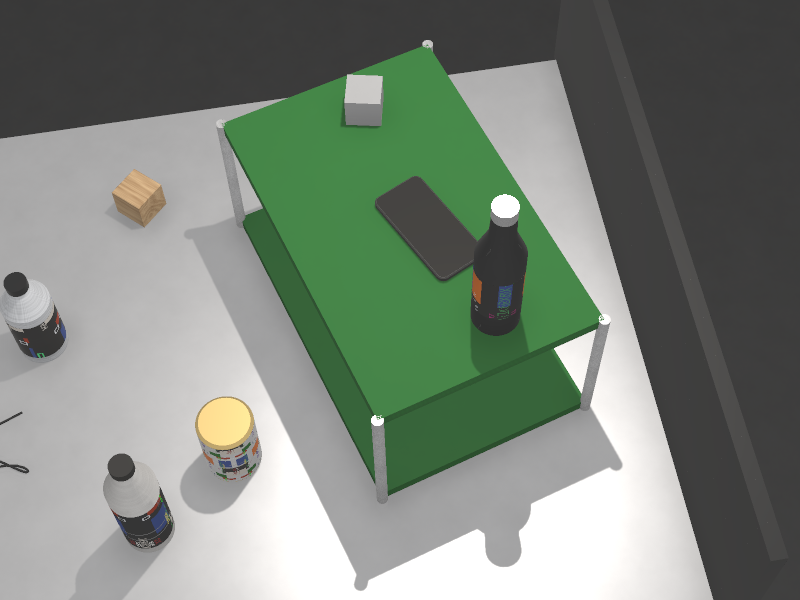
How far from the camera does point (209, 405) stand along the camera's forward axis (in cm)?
176.2

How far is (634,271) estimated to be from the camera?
1884mm

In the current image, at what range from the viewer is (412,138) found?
1.807 m

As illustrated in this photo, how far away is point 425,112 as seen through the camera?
1828 mm

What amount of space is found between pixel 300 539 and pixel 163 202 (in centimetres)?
55.9

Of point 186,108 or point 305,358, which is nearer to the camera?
point 305,358

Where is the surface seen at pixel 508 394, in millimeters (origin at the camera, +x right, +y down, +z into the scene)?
(145, 126, 1867)

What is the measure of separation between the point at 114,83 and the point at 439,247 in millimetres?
1672

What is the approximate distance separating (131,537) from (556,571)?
1.753ft

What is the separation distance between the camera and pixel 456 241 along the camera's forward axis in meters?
1.718

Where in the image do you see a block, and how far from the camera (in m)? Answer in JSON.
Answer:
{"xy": [364, 100], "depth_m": 1.781}

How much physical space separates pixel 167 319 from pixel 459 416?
1.427 ft

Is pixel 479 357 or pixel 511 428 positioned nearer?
pixel 479 357

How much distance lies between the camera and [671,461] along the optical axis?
72.21 inches

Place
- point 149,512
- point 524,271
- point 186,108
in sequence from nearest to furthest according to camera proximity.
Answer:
1. point 524,271
2. point 149,512
3. point 186,108

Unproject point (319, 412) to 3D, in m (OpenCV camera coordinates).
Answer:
(-0.108, 0.151, 1.876)

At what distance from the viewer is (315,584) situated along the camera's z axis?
1757mm

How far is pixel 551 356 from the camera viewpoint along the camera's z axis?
189.5cm
